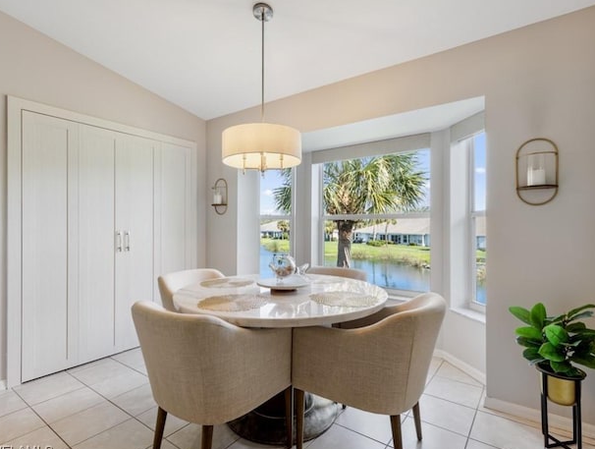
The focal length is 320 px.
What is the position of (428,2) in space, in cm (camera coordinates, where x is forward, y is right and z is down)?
(187, 76, -128)

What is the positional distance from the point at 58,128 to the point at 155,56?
3.17ft

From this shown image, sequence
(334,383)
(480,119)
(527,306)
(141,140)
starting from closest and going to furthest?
(334,383) → (527,306) → (480,119) → (141,140)

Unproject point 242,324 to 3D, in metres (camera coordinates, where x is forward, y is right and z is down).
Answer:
(1.40, -0.25, 0.44)

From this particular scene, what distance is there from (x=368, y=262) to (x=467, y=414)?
162cm

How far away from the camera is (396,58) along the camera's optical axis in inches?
93.5

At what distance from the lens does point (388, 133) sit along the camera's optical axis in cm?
293

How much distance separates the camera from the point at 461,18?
1.96 meters

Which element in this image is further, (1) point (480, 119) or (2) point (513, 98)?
(1) point (480, 119)

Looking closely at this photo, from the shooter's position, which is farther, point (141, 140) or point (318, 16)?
point (141, 140)

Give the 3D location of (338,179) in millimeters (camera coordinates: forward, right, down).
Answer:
(3595, 457, -506)

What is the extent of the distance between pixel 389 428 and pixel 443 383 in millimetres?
776

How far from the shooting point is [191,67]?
2.73 metres

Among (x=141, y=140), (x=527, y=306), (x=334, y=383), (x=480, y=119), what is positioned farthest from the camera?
(x=141, y=140)

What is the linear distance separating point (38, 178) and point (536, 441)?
367cm

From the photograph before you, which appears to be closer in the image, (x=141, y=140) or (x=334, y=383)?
(x=334, y=383)

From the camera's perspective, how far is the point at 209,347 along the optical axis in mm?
1227

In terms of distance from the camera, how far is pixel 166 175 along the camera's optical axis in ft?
10.8

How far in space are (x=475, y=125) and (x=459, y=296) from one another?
1415 millimetres

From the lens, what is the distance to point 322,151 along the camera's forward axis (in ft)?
11.8

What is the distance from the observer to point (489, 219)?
6.83 feet

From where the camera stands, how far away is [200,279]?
2.54 m

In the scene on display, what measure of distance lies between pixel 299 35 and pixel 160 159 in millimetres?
1844
